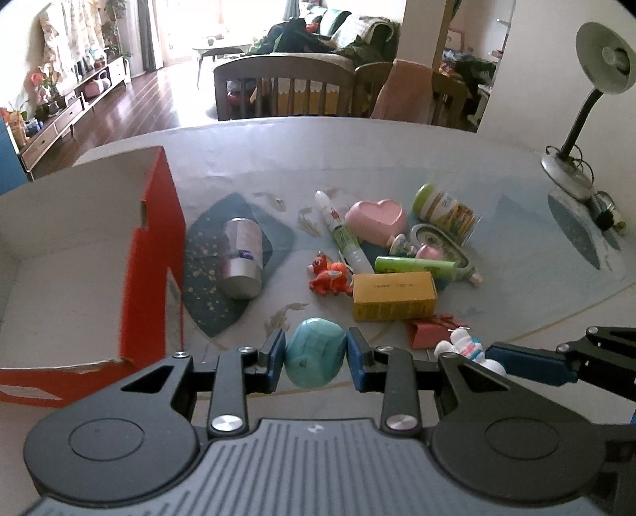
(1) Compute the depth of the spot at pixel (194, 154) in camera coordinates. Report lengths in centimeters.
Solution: About 40.1 centimeters.
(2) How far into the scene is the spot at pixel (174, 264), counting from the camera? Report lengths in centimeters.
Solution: About 24.2 centimeters.
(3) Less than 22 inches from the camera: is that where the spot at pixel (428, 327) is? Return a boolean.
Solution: True
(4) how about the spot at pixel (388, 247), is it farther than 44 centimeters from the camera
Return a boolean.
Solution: False
